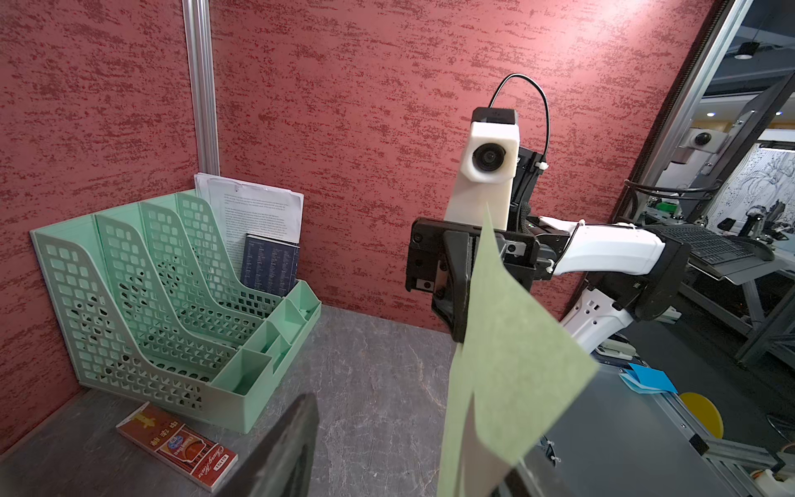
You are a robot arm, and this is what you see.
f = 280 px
How far is the red packet seen at [202, 459] located from the paper seen at [503, 425]?
21.5 inches
Tell me how wide the dark blue booklet seen at [269, 270] is.
5.3 inches
hey which is further back, the paper seen at [503, 425] or the dark blue booklet seen at [269, 270]
the dark blue booklet
What's the distance to the red packet seen at [202, 459] from the camera position?
16.6 inches
